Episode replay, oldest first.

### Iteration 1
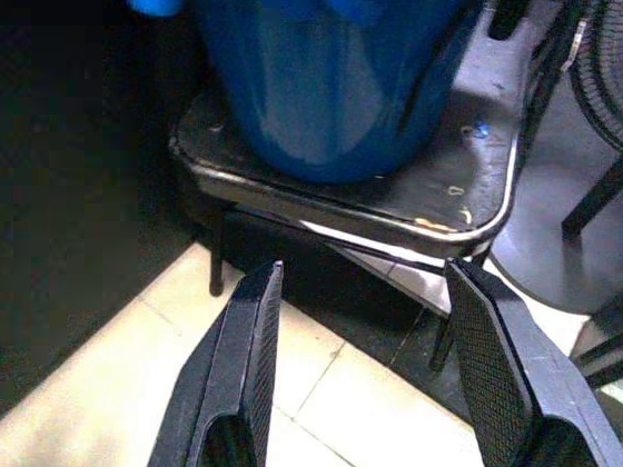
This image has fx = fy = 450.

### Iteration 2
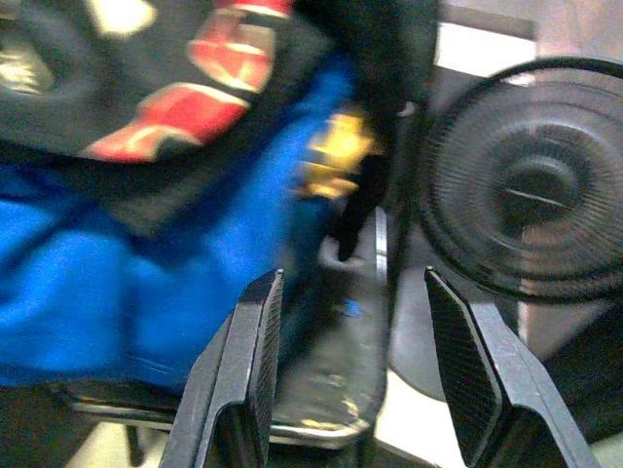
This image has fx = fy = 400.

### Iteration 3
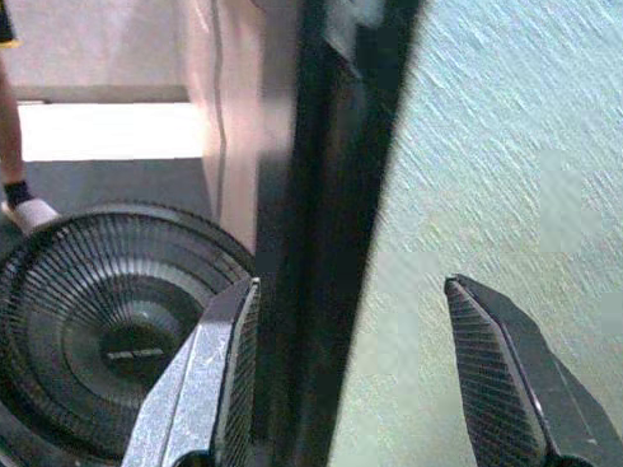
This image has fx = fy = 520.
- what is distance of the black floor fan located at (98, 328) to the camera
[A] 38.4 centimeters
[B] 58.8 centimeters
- [B] 58.8 centimeters
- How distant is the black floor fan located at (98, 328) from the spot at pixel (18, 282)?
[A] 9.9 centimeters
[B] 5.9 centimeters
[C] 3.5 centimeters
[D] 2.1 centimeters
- [A] 9.9 centimeters
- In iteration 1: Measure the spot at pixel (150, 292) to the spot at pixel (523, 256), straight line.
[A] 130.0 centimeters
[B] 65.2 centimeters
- [B] 65.2 centimeters
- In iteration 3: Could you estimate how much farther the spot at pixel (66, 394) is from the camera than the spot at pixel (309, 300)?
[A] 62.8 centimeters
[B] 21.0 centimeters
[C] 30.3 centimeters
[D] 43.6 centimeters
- [C] 30.3 centimeters
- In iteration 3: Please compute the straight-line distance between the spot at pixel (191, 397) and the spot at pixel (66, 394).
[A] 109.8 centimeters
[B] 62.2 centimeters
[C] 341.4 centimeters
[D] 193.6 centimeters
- [B] 62.2 centimeters
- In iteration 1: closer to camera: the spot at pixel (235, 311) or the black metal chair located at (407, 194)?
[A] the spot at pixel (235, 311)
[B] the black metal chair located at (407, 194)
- [A] the spot at pixel (235, 311)
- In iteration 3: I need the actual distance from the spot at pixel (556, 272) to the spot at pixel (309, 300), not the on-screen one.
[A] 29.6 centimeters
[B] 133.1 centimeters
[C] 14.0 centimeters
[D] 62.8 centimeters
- [C] 14.0 centimeters
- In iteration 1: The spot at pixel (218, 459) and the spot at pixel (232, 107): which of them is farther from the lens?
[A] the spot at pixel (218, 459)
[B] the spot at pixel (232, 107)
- [B] the spot at pixel (232, 107)
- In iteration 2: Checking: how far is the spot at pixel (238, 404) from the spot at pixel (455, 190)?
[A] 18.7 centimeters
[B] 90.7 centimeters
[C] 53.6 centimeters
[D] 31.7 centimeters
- [C] 53.6 centimeters
